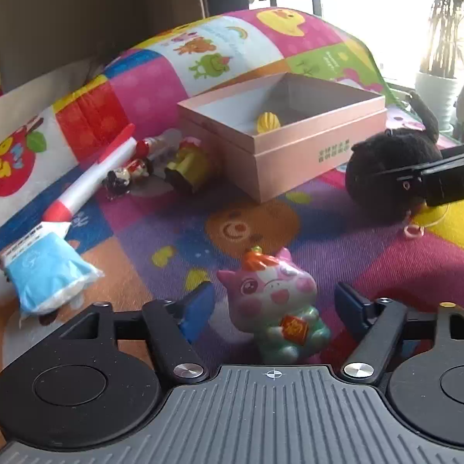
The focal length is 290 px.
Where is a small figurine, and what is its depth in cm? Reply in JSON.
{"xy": [271, 295], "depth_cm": 12.1}
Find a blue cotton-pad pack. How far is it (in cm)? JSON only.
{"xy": [47, 272], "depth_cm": 16.4}
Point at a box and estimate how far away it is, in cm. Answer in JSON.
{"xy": [324, 117], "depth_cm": 27.1}
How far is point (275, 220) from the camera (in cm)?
25.3
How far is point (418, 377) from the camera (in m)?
0.055
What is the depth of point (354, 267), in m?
0.202
